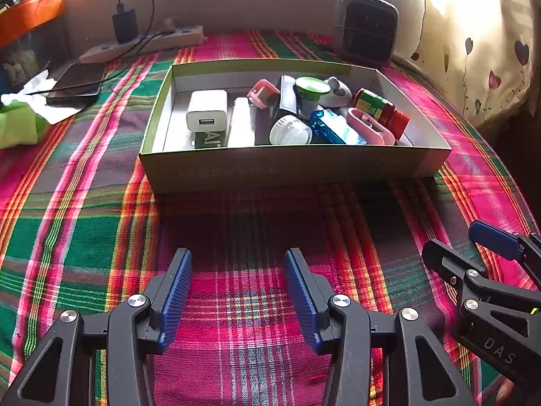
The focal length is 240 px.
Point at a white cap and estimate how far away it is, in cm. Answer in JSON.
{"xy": [290, 129], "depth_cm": 15.6}
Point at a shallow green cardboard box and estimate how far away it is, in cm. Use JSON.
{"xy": [296, 166], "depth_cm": 14.3}
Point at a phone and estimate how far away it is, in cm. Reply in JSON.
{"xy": [76, 83], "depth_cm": 25.4}
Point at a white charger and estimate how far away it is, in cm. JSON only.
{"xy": [207, 111], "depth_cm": 17.9}
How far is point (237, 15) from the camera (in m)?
0.44
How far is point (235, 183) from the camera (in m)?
0.15
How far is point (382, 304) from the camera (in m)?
0.11
